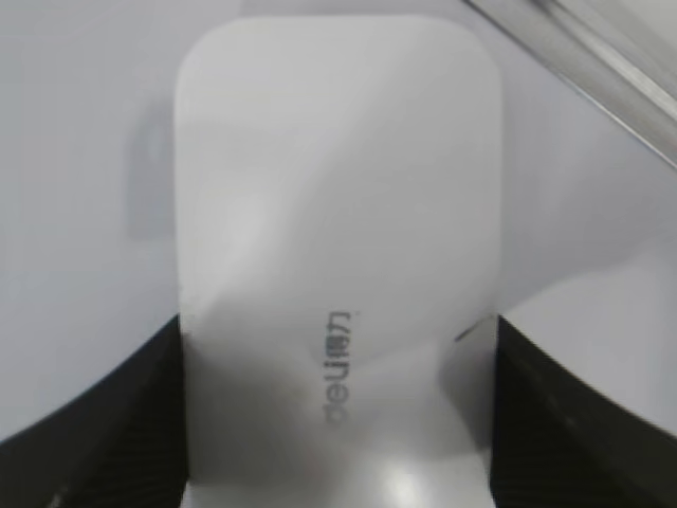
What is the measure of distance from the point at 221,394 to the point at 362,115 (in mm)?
62

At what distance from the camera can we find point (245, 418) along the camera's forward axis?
0.105m

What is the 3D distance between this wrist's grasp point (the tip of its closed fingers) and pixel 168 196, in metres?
0.053

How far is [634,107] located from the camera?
0.441 feet

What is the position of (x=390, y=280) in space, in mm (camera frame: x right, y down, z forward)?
(10, 9, 101)

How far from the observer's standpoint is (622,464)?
6.5 cm

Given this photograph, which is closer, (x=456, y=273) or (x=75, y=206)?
(x=456, y=273)

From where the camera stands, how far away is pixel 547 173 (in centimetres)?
13.5

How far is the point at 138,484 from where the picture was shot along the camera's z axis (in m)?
0.078

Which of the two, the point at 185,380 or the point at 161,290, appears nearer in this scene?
the point at 185,380

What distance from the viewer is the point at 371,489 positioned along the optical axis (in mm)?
105

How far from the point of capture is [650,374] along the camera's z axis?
148 millimetres

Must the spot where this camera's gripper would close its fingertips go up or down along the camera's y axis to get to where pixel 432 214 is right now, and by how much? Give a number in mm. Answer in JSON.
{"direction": "up", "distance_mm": 29}

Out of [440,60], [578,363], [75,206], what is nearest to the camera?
[440,60]

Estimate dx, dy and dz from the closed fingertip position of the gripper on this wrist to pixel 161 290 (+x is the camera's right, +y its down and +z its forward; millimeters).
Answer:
(-43, -12, 8)

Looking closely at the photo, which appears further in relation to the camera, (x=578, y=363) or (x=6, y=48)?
(x=578, y=363)

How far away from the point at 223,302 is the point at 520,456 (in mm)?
61

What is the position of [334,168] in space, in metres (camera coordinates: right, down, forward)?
(-0.001, -0.013, 0.099)

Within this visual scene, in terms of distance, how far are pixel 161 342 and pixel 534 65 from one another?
4.25 inches

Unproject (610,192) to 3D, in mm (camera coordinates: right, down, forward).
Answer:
(71, -11, 138)

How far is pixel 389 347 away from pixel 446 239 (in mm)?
24

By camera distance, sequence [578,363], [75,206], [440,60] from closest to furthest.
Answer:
1. [440,60]
2. [75,206]
3. [578,363]

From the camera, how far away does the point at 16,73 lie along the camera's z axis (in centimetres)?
11.6

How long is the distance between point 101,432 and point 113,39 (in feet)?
0.282

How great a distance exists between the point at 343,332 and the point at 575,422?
0.044 m

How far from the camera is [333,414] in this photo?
10.5cm

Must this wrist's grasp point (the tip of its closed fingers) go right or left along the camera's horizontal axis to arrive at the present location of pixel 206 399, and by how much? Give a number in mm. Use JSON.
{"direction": "left", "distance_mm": 26}
